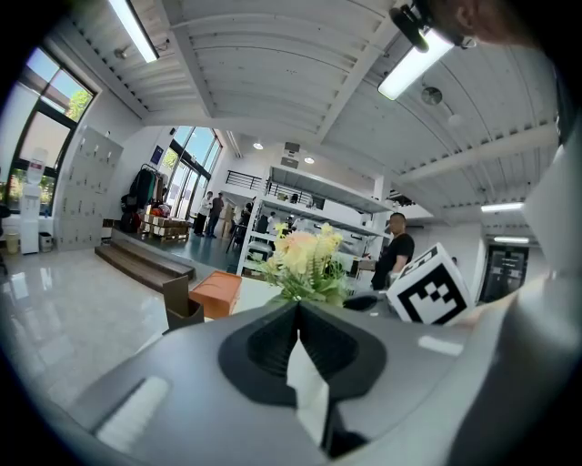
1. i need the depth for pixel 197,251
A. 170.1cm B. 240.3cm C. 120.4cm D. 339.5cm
B
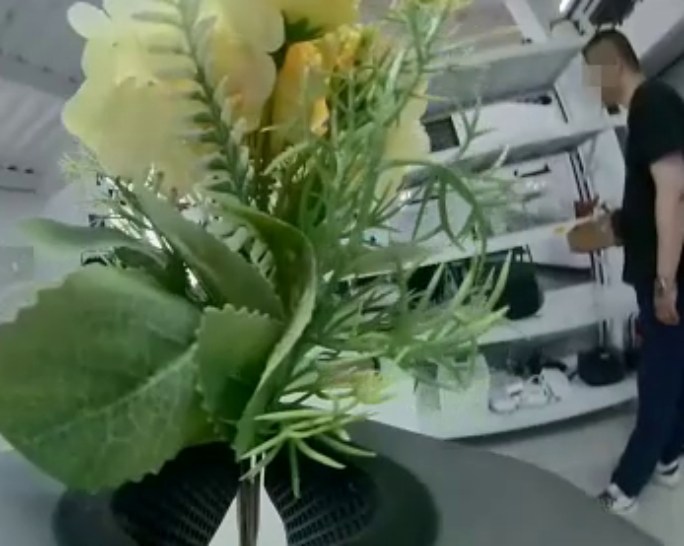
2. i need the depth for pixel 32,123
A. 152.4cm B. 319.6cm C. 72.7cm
A
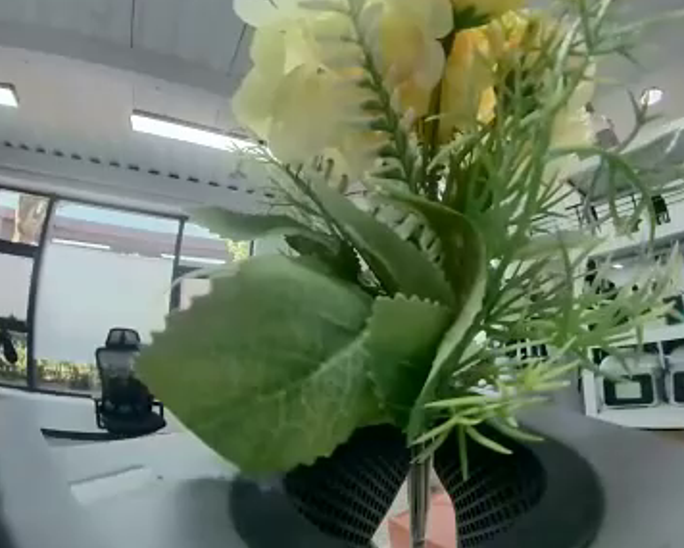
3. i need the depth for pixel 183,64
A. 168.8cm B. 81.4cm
A
